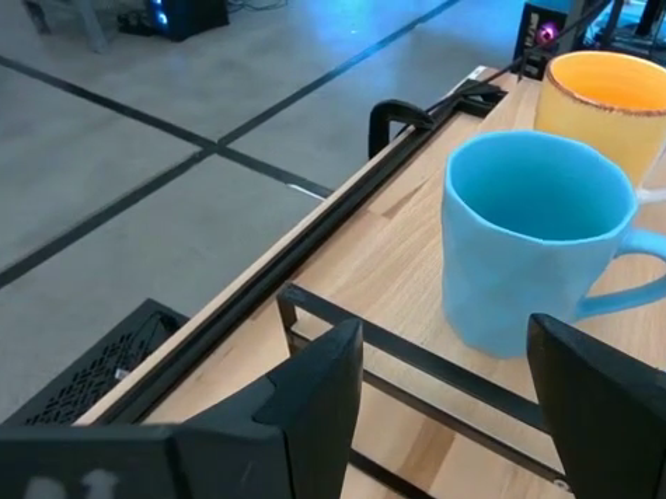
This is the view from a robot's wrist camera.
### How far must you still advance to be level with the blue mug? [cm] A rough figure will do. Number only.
15

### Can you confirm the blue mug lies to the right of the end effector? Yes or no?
yes

